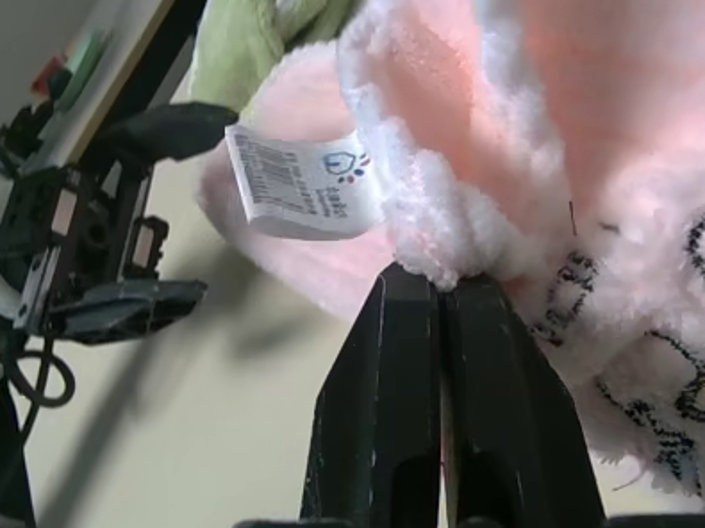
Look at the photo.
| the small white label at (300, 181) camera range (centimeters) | 17.1 |
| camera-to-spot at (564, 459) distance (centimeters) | 8.1 |
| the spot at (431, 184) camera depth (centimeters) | 11.7 |
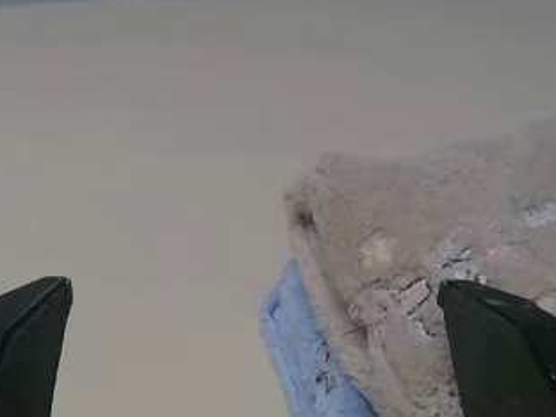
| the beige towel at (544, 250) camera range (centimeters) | 14.9 |
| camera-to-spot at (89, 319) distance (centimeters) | 27.4 |
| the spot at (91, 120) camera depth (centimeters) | 50.5 |
